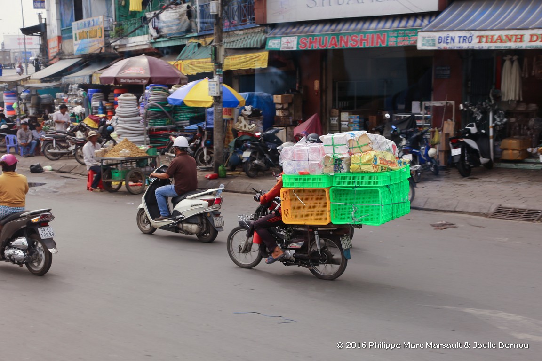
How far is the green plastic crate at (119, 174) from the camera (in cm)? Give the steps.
Endpoints: (110, 171), (127, 171)
Real size ≈ 40.1 cm
Apparent size = 127 − 110 = 17 px
Focal length ≈ 550 px
Depth = focal length × real size ÷ apparent size = 550 × 40.1 ÷ 17 = 1297.4 cm
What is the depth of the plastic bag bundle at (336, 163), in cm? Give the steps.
Endpoints: (323, 164), (350, 164)
Real size ≈ 28.2 cm
Apparent size = 350 − 323 = 27 px
Depth = focal length × real size ÷ apparent size = 550 × 28.2 ÷ 27 = 574.4 cm
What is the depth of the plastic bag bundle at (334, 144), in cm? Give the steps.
Endpoints: (320, 137), (349, 137)
Real size ≈ 30.3 cm
Apparent size = 349 − 320 = 29 px
Depth = focal length × real size ÷ apparent size = 550 × 30.3 ÷ 29 = 574.7 cm
